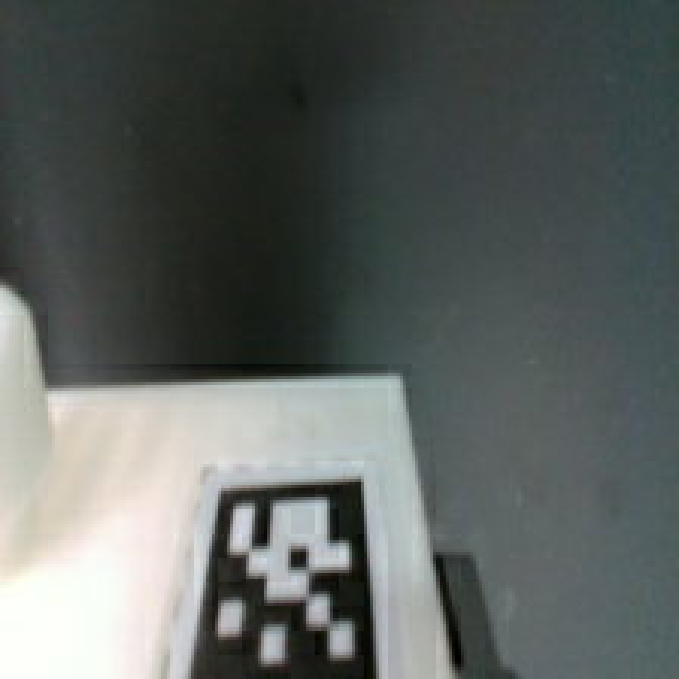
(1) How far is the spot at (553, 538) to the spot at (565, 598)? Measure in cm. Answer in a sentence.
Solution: From the spot at (553, 538) to the spot at (565, 598) it is 1.6cm.
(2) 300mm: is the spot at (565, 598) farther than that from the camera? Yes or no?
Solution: No
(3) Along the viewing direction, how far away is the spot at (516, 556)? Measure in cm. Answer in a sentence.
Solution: The camera is separated from the spot at (516, 556) by 16.1cm.
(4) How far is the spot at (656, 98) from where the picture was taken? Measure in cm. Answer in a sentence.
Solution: Relative to the camera, the spot at (656, 98) sits at a depth of 12.7cm.
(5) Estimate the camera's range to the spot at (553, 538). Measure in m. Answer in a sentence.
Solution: The spot at (553, 538) sits 0.159m from the camera.
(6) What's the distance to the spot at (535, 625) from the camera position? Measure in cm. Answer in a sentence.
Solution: The spot at (535, 625) lies at roughly 16.8cm from the camera.
